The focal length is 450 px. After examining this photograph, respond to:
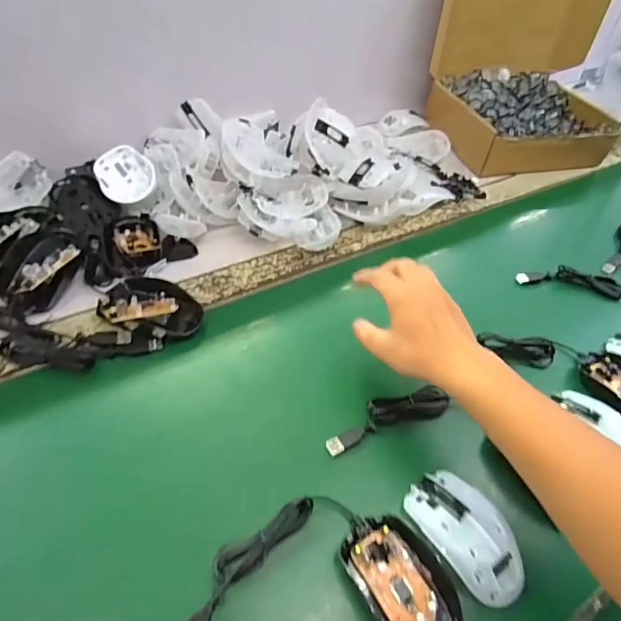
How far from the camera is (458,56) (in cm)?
81.1

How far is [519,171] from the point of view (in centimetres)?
76.5

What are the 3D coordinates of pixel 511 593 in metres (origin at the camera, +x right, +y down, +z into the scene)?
(0.147, 0.207, 0.319)

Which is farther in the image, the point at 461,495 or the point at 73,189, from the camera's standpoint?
the point at 73,189

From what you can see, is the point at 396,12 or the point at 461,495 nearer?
the point at 461,495

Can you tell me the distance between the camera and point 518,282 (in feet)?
1.890

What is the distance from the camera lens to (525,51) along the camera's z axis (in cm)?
84.6

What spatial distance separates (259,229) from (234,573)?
0.377 metres

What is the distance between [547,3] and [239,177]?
0.645 metres

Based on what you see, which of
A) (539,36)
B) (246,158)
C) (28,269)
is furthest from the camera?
(539,36)

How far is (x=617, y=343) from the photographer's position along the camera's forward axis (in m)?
0.503

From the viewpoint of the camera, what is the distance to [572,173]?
76.7 cm

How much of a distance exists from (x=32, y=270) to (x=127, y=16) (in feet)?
1.507

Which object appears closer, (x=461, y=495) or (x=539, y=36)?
(x=461, y=495)

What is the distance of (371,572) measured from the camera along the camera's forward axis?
1.071 feet

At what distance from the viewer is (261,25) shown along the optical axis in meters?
0.816

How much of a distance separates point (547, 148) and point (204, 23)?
59.5 centimetres

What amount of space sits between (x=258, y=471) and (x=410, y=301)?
338 mm

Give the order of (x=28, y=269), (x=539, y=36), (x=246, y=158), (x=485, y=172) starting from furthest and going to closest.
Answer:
(x=539, y=36) → (x=485, y=172) → (x=246, y=158) → (x=28, y=269)

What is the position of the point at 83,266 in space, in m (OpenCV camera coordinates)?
(-0.247, -0.047, 0.501)

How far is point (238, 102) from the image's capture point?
0.849 meters

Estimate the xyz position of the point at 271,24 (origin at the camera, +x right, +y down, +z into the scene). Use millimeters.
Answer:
(-68, -498, 822)

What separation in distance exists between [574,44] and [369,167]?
0.574 m
